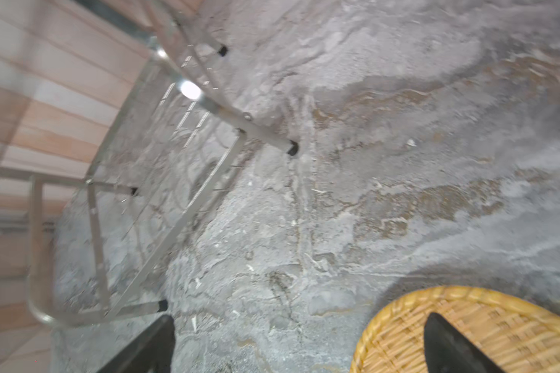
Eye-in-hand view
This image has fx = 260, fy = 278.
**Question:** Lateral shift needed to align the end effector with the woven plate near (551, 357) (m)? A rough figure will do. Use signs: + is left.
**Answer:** -0.15

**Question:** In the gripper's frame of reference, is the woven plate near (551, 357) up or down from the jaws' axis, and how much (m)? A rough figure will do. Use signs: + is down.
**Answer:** 0.07

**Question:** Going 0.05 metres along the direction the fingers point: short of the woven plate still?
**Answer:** no

